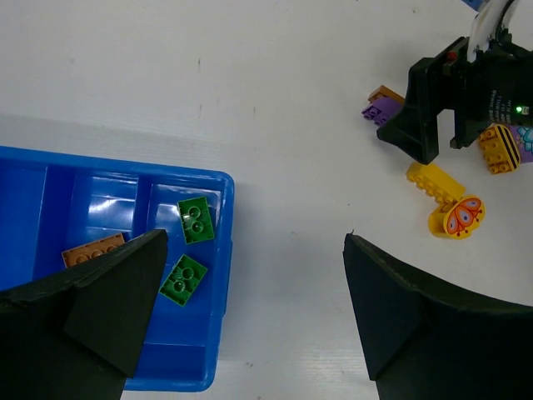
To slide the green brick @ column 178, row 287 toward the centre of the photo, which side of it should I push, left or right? left
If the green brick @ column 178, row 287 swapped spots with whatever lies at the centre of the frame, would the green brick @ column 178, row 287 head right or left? right
